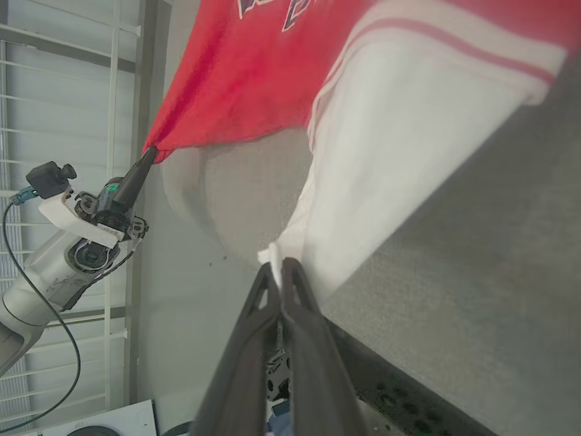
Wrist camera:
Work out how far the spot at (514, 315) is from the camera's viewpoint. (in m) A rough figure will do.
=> 0.13
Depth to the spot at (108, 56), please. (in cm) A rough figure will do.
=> 157
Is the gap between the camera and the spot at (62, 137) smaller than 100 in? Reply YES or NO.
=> YES
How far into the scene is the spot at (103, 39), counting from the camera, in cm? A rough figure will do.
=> 155
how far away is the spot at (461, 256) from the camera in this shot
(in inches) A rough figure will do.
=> 6
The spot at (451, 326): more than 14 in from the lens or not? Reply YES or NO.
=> NO
